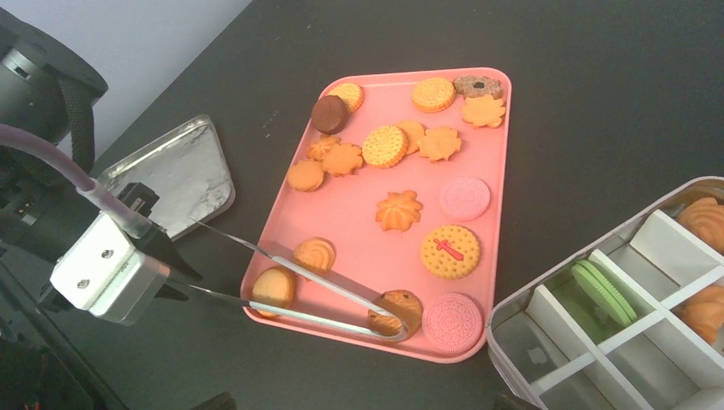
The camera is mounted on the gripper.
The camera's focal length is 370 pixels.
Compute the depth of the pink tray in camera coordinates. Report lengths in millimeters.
approx. 369 millimeters
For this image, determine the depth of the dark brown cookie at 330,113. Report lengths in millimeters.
approx. 417 millimeters
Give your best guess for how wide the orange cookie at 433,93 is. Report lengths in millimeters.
approx. 46 millimeters
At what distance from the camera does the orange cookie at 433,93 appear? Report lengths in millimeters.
approx. 402 millimeters
